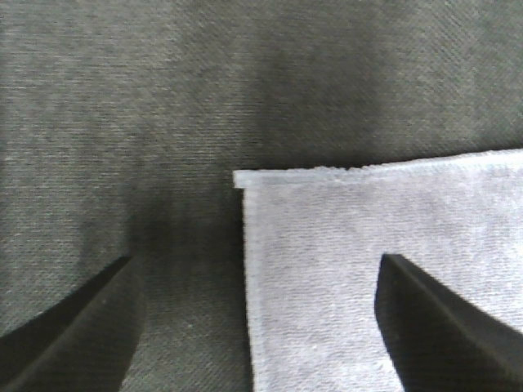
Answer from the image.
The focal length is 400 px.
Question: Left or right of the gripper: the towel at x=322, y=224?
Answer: right

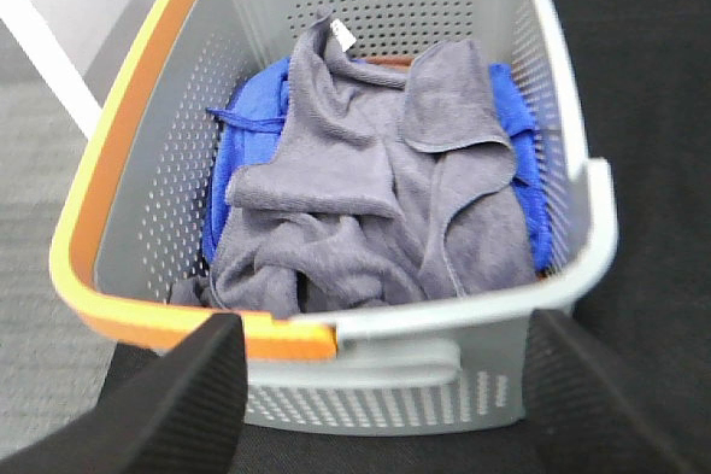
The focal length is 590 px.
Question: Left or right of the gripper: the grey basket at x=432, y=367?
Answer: right

